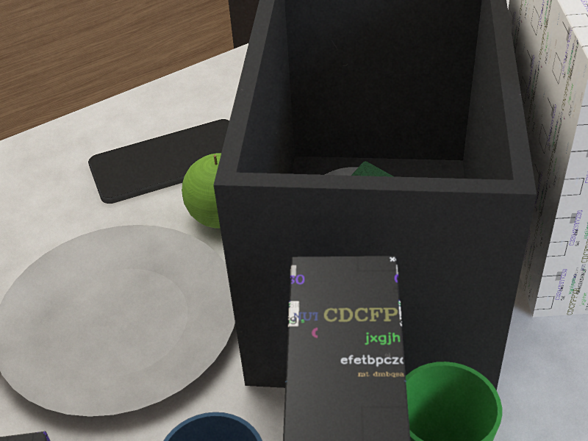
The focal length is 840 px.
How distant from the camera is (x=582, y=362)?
0.688 meters

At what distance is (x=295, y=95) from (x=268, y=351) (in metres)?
0.289

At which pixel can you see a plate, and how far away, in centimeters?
(115,320), 73.9 centimeters

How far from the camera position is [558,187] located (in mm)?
629

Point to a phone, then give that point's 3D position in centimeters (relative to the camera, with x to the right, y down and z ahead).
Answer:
[154,161], at (-14.6, -6.2, 88.6)

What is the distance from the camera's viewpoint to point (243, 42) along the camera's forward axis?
83.21 inches

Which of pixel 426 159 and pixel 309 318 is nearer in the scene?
pixel 309 318

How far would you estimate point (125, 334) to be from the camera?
0.728m

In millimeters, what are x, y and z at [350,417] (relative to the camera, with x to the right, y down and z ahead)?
(29, 100, 426)

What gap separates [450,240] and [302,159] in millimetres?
357

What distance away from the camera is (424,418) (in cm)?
60.1

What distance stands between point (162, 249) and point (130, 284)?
4.4 centimetres

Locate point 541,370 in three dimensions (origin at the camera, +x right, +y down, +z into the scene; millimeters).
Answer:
(201, 121, 685)

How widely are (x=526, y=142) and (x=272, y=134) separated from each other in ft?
0.767

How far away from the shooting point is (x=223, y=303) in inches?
28.89

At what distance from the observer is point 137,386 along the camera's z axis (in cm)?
67.9

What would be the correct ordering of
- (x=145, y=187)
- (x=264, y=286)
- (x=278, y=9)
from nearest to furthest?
(x=264, y=286) < (x=278, y=9) < (x=145, y=187)

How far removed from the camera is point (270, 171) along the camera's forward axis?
0.702 meters

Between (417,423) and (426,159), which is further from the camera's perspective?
(426,159)
